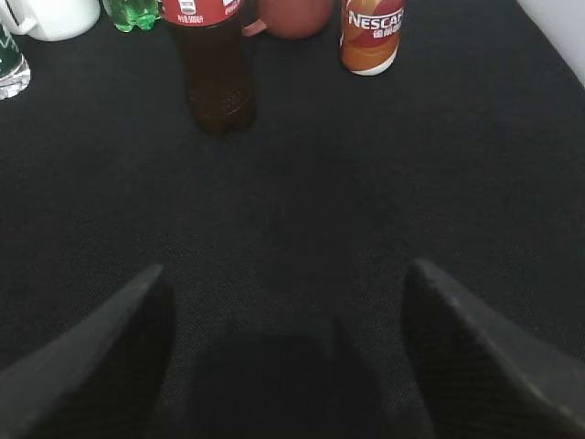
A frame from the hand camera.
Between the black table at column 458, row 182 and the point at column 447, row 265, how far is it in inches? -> 2.9 inches
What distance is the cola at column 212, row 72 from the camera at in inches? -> 13.3 inches
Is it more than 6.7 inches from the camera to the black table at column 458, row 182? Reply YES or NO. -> YES
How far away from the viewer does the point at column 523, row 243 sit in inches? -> 12.3 inches
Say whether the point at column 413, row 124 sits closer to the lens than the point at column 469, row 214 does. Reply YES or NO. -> NO
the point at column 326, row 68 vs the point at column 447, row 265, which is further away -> the point at column 326, row 68
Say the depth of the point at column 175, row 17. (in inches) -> 11.8 inches
